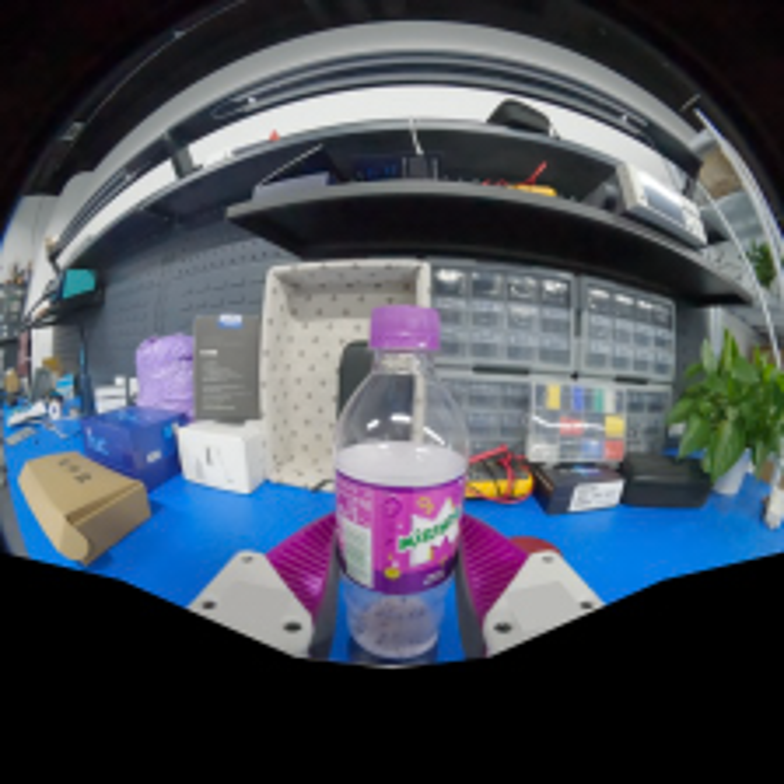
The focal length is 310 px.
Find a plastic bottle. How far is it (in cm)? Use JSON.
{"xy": [400, 439], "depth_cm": 10.4}
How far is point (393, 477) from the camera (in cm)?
10.1
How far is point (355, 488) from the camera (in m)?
0.106
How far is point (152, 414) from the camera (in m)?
0.419
